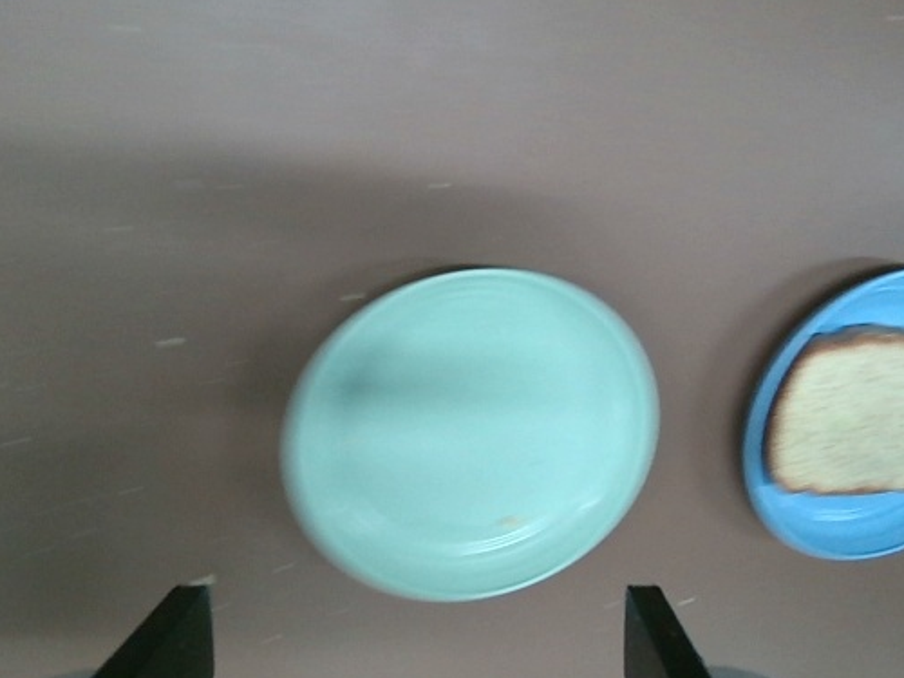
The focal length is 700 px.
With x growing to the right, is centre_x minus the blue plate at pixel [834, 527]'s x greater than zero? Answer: No.
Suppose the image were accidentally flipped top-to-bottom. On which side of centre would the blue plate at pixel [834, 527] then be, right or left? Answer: Right.
